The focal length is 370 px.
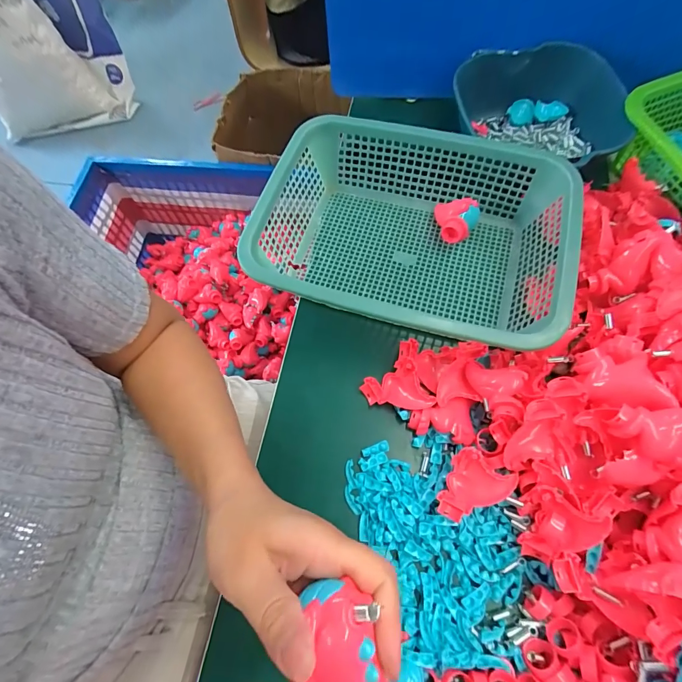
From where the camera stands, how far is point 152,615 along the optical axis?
1.092ft

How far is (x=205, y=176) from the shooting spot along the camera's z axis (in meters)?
1.022

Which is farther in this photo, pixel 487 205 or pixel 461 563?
pixel 487 205

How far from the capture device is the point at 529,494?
0.343 m

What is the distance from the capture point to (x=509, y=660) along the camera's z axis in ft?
1.057

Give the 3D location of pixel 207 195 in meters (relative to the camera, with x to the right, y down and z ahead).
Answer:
(-0.383, -0.418, 1.059)

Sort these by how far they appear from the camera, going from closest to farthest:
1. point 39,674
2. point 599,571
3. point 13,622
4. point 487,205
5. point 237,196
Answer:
point 13,622 → point 39,674 → point 599,571 → point 487,205 → point 237,196

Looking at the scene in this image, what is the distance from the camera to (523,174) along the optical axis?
0.461 m

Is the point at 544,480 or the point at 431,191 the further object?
the point at 431,191

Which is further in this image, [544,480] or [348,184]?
[348,184]

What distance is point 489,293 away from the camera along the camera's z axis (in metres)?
0.474

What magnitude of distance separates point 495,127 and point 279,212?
15.01 inches

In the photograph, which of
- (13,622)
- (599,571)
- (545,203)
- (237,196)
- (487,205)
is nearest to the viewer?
(13,622)

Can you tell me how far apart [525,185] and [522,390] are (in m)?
0.279

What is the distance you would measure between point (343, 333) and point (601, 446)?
0.920ft

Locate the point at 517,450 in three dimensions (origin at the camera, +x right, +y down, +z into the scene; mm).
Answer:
(167, 103, 347)

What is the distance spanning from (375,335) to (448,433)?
144 millimetres

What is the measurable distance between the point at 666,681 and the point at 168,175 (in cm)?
125.3

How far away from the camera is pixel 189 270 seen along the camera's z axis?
1.006 metres

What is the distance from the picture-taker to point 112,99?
1.652 meters

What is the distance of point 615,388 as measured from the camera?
315 millimetres

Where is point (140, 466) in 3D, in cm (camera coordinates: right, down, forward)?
(-18.5, 11.5, 33.8)

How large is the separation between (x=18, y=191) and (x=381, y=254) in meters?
0.387
